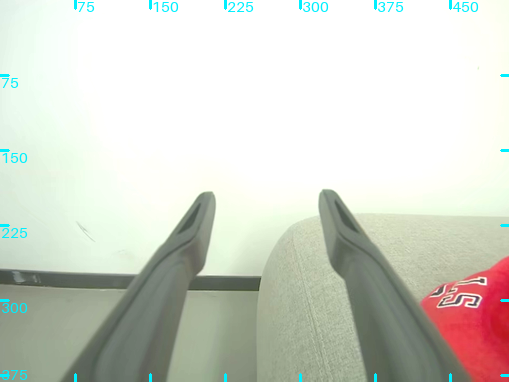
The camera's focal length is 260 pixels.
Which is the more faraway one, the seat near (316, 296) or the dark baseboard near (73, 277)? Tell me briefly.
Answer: The dark baseboard is the farther one.
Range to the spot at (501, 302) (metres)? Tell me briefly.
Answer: Its depth is about 0.170 meters.
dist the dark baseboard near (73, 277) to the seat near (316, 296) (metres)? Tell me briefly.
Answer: 0.737 meters or so.
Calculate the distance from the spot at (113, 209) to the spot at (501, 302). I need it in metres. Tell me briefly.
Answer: The distance is about 0.716 meters.
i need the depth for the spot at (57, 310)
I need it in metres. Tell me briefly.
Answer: 0.644 meters.
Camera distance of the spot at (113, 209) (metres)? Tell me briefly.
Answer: Approximately 0.657 meters.
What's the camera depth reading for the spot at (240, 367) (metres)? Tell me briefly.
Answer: Around 0.553 meters.
